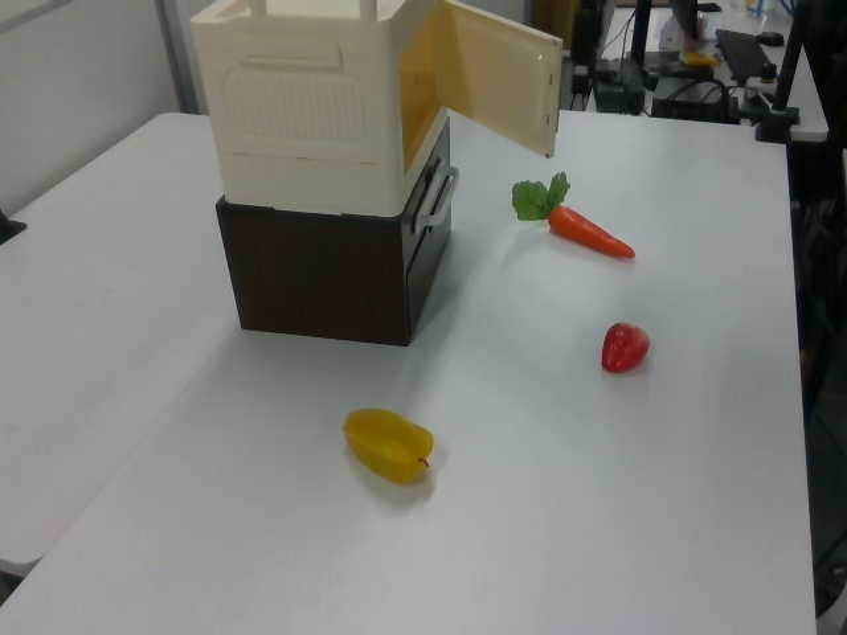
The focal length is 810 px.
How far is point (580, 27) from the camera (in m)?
0.993
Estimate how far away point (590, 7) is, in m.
1.008
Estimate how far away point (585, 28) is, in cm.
99.3
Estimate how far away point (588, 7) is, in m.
1.009
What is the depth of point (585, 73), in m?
1.031
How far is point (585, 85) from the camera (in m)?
1.045
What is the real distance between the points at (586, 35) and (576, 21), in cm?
2.1
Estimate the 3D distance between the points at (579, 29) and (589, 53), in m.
0.031
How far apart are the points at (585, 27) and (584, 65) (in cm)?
5.0
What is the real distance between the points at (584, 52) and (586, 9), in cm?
10.6
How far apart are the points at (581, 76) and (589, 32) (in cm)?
5.9
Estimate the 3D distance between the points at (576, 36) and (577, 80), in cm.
5.9
